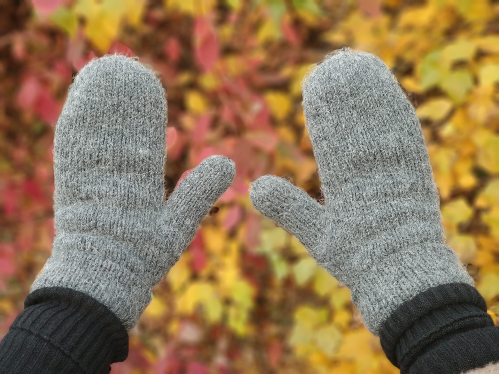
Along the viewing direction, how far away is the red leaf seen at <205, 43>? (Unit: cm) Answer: Maybe 64.2 cm.
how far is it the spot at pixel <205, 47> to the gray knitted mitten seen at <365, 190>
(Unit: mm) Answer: Best guess: 277 mm.
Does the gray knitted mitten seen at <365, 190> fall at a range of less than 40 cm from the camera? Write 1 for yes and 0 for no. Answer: 0
